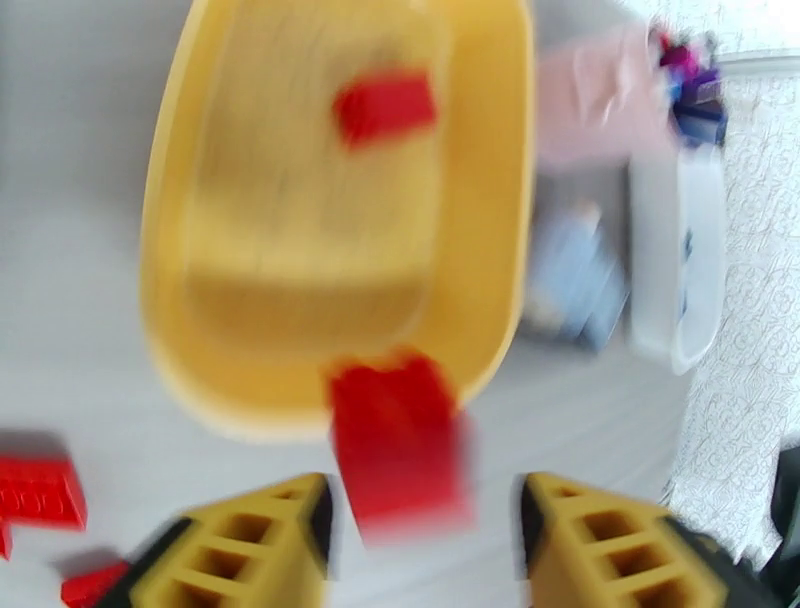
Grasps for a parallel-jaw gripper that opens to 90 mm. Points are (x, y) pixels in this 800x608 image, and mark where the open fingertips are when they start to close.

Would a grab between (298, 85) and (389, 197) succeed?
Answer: No

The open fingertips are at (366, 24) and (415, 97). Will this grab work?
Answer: No

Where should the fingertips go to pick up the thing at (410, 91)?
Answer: [[365, 70], [387, 163]]

